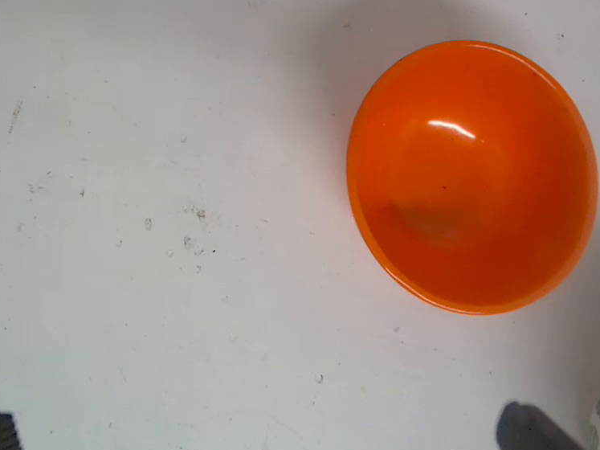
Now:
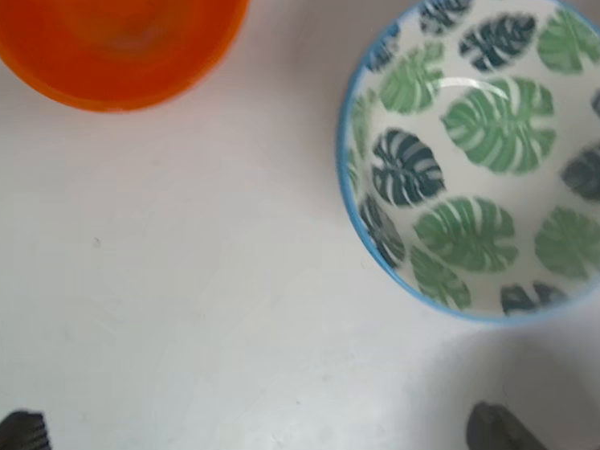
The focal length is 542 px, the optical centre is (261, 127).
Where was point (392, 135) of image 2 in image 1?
out of view
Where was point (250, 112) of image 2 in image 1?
[493, 321]
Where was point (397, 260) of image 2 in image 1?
out of view
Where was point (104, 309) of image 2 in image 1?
[304, 445]
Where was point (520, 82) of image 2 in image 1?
out of view
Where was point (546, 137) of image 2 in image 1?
out of view
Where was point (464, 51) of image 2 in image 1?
out of view
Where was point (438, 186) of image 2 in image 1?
out of view
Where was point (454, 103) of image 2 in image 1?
out of view
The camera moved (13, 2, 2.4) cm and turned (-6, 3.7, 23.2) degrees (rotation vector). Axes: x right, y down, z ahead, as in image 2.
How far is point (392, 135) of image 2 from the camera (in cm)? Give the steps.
In image 1: out of view, so can't triangulate
Depth: about 25.2 cm
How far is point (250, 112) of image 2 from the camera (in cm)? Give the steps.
In image 1: (493, 321)
Lens distortion: small, but non-square pixels can throw off triangulation
Depth: about 27.1 cm
